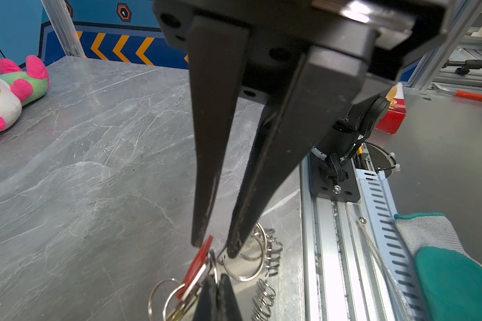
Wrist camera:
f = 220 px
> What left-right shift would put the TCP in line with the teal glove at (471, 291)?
Right: 274 millimeters.
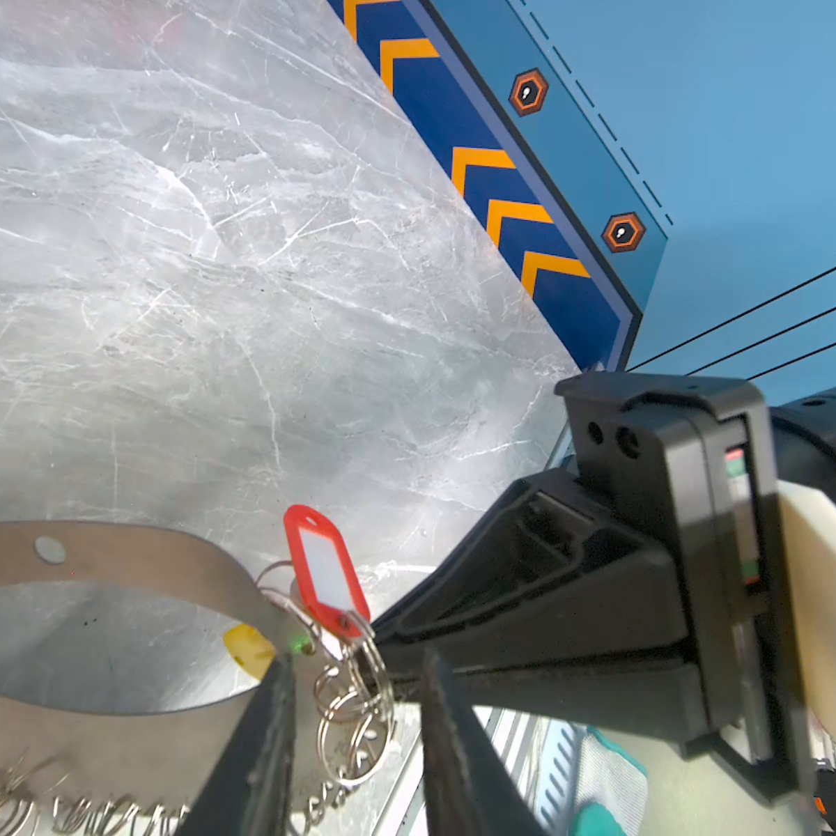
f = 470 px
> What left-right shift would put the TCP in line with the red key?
Left: 9 millimeters.
